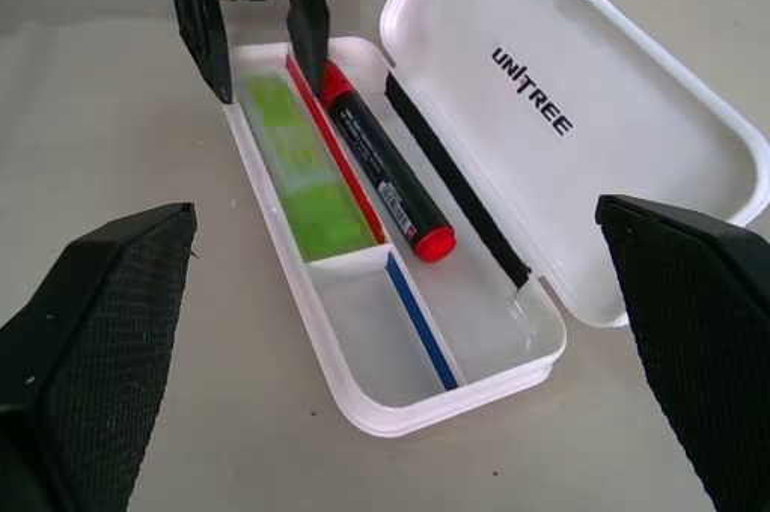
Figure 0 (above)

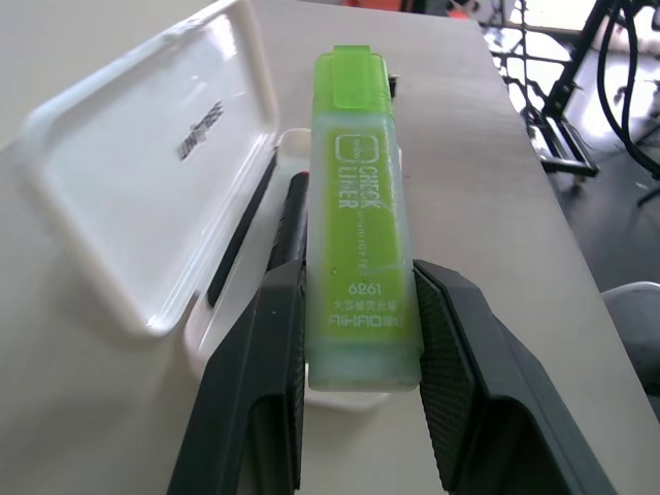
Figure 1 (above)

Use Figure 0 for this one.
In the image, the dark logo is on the right.
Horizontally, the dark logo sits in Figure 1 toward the left.
